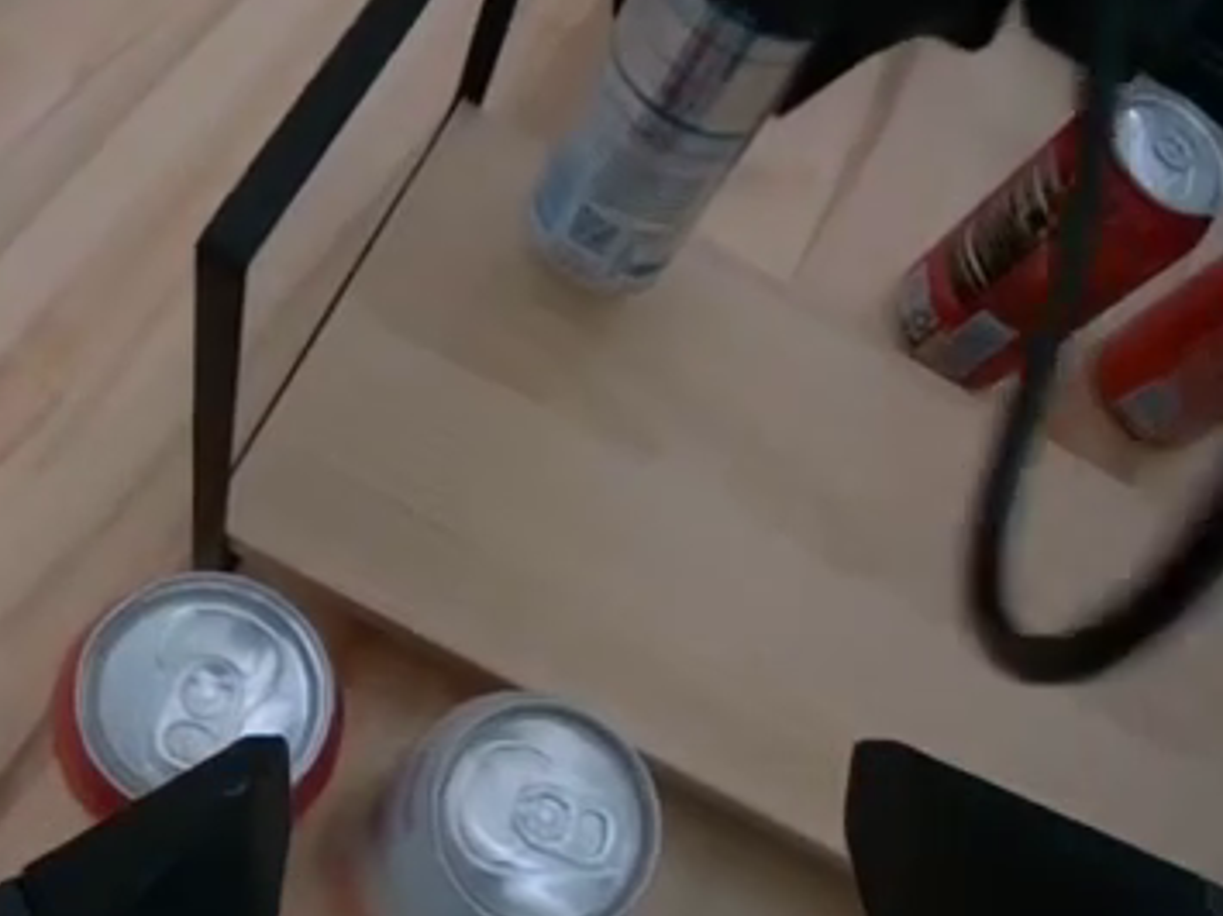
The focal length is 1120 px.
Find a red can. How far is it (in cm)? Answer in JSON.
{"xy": [198, 693], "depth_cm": 24.0}
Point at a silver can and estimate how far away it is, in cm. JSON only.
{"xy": [521, 821], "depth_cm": 25.3}
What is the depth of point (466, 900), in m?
0.245
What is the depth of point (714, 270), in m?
0.421
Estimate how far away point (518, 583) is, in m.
0.356
